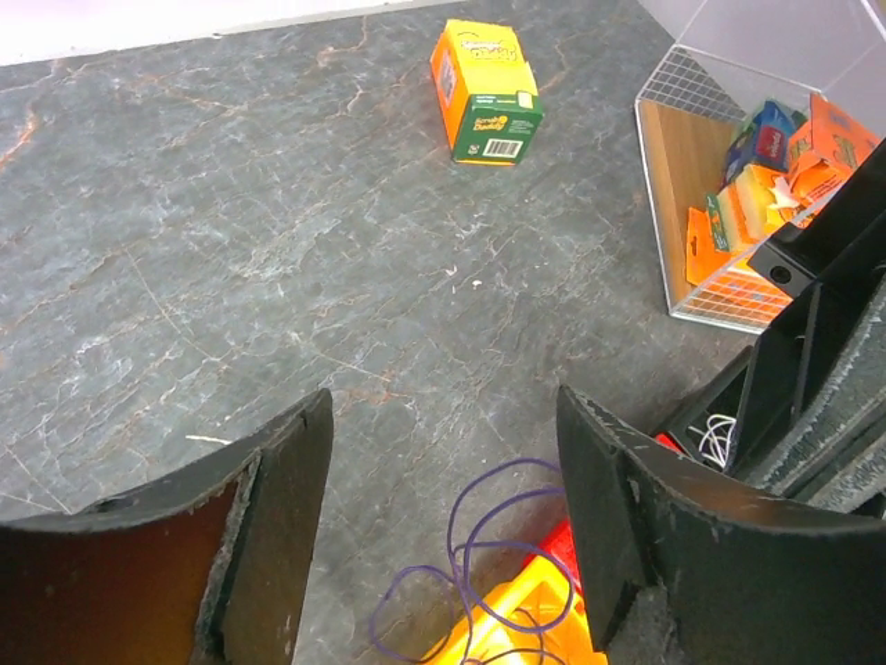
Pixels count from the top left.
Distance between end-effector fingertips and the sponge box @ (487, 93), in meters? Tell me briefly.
About 0.413 meters.

